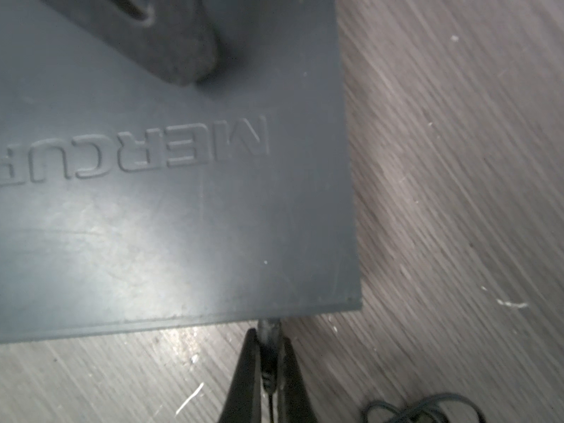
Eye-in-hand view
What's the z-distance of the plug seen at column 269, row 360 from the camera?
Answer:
8.2 centimeters
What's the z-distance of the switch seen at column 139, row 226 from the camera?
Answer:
7.8 centimeters
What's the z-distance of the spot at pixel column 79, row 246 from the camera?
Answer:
7.8 centimeters
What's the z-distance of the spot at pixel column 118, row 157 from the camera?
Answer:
7.9 centimeters
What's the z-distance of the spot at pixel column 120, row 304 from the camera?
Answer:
7.7 centimeters
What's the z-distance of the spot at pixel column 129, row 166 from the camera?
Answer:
7.9 centimeters
